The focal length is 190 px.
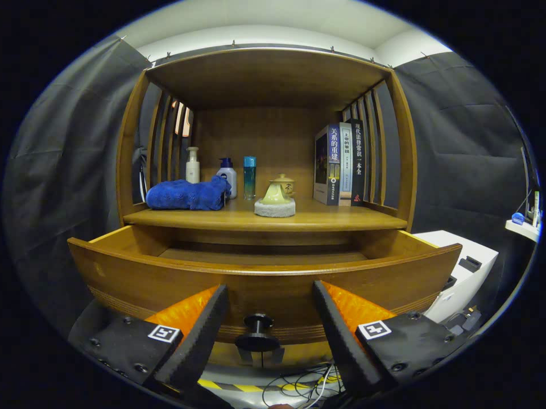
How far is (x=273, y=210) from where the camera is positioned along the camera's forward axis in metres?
0.33

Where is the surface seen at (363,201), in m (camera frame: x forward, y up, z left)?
(0.478, 0.012, -0.253)

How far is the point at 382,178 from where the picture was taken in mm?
385

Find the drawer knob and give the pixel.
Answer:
[256, 334]

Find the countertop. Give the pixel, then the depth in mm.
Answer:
(266, 219), 318 mm

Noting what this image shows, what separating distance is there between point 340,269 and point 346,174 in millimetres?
381

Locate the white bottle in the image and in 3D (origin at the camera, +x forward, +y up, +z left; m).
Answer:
[192, 165], at (0.545, 0.145, 0.256)

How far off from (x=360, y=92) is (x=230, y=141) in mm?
479

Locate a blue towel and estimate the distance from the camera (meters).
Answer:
(187, 195), 0.350 meters

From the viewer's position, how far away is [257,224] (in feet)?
0.96

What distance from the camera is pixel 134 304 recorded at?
14.0cm

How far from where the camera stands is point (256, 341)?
0.333 feet

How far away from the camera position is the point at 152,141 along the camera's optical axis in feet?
1.18

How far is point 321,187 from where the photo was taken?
55.1 centimetres

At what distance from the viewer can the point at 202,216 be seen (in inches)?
12.76

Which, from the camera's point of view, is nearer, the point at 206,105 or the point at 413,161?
the point at 413,161

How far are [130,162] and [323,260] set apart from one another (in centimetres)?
48.4

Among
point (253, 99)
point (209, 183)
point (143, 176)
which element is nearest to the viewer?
point (209, 183)

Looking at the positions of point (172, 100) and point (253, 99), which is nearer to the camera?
point (172, 100)

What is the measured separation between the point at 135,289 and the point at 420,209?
1612mm

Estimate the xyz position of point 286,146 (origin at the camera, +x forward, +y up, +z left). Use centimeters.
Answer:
(63.6, 23.9, -5.0)

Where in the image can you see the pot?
[286,184]
